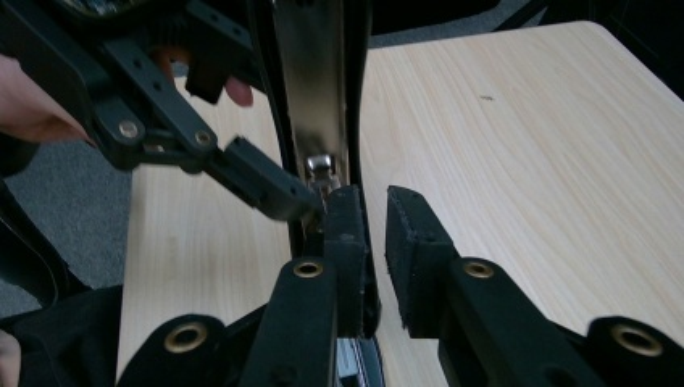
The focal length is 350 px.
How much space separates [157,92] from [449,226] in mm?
255

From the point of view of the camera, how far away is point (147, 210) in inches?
12.36

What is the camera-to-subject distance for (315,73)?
0.128m

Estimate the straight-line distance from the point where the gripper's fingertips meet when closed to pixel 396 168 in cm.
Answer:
23.5

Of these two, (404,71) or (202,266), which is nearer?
(202,266)

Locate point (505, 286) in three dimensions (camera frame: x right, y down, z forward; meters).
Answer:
(0.030, 0.017, 0.064)

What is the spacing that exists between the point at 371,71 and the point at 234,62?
281 millimetres

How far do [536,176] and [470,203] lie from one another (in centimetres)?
7.7

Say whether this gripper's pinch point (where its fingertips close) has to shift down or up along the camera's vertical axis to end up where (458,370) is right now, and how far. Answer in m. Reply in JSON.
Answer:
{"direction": "down", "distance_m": 0.026}

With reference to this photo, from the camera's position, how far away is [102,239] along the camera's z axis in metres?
0.964

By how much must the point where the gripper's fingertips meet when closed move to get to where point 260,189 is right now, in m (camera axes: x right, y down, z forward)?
(-0.039, -0.008, 0.017)

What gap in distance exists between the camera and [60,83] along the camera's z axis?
0.360ft

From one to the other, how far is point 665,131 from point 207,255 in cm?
47.8

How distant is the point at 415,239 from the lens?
0.241 ft

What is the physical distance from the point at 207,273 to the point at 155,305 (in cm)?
4.4

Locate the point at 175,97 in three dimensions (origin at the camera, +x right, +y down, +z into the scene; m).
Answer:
(-0.058, -0.033, 0.121)

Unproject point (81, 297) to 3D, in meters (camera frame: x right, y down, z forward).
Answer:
(-0.243, 0.098, 0.325)

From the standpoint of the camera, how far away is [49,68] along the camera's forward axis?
10.8 centimetres

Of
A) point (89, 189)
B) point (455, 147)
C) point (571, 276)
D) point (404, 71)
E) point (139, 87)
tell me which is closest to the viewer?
point (139, 87)

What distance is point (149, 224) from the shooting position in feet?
1.005

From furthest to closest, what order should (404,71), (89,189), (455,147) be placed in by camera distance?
(89,189)
(404,71)
(455,147)

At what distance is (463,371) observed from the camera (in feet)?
0.206

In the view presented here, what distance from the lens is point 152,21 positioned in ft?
0.448

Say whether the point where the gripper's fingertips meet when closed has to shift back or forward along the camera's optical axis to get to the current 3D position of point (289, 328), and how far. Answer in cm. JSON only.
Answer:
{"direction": "back", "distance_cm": 6.1}

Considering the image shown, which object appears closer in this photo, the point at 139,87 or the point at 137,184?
the point at 139,87

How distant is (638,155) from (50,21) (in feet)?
1.514

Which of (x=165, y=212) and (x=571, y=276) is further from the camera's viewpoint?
(x=165, y=212)
